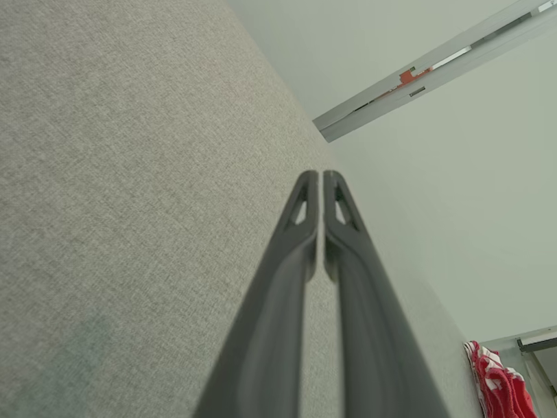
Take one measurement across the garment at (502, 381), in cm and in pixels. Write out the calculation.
Real size ≈ 6.9 cm
Edges: (479, 388), (521, 376)
Size in the image = sqrt((521 - 479)^2 + (388 - 376)^2) = 44 px
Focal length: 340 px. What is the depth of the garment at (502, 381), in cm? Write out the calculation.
Depth = focal length * real size / size in the image = 340 * 6.9 / 44 = 53.3 cm
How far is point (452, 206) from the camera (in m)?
0.870
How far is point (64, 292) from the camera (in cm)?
14.0
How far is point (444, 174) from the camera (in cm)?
82.4
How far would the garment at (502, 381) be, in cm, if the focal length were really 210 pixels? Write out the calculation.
Depth = focal length * real size / size in the image = 210 * 6.9 / 44 = 32.9 cm
